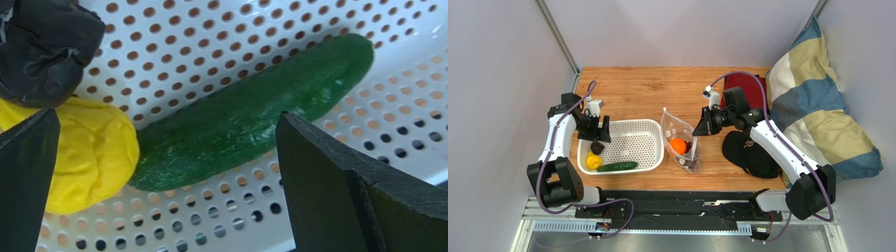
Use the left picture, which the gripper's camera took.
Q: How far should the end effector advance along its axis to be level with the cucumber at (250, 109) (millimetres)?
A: Around 60 millimetres.
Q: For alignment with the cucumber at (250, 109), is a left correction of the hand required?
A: No.
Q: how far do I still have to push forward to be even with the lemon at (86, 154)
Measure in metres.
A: Around 0.021 metres.
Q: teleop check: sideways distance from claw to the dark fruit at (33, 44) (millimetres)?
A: 57 millimetres to the left.
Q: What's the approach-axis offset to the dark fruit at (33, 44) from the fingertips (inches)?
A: Around 1.7 inches.
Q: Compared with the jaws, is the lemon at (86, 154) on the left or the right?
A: Left.
